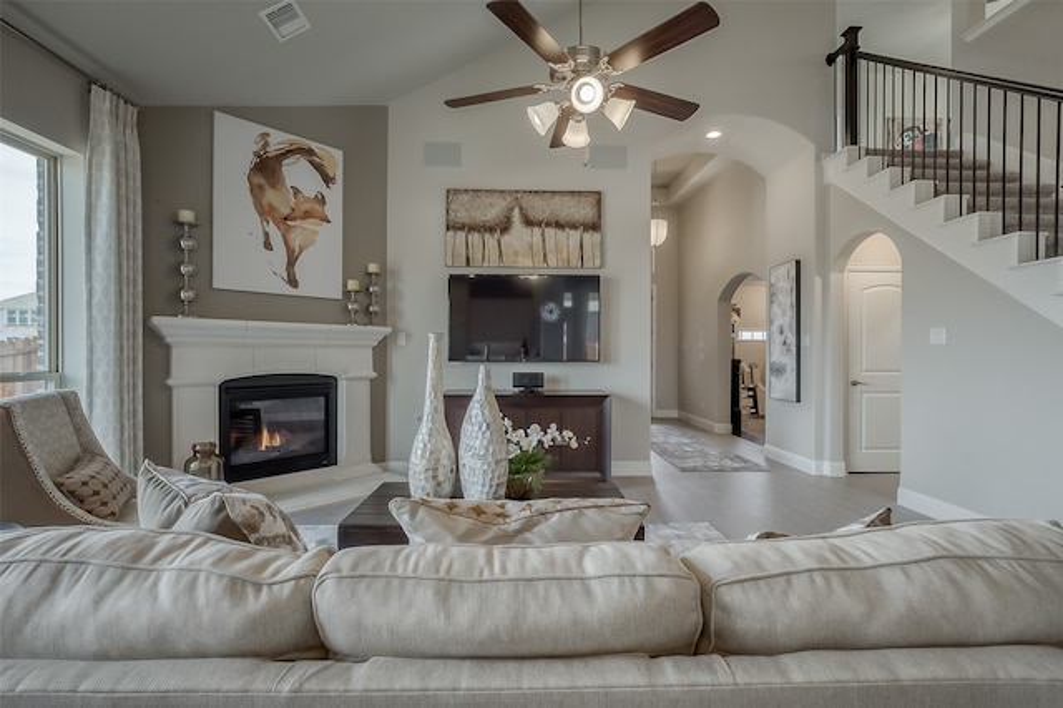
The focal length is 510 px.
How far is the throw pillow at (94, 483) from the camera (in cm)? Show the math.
Endpoints: (63, 473), (117, 520)
Actual span ≈ 29.7 cm
Span in pixels = √((117 − 63)² + (520 − 473)²) = 72 px
Distance = focal length × actual span ÷ span in pixels = 510 × 29.7 ÷ 72 = 210.4 cm
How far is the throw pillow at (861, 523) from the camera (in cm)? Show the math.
Endpoints: (745, 540), (892, 511)
Actual span ≈ 30.9 cm
Span in pixels = √((892 − 745)² + (540 − 511)²) = 150 px
Distance = focal length × actual span ÷ span in pixels = 510 × 30.9 ÷ 150 = 105.1 cm
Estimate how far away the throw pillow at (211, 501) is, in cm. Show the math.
Endpoints: (136, 502), (297, 528)
Actual span ≈ 35.9 cm
Span in pixels = √((297 − 136)² + (528 − 502)²) = 163 px
Distance = focal length × actual span ÷ span in pixels = 510 × 35.9 ÷ 163 = 112.3 cm
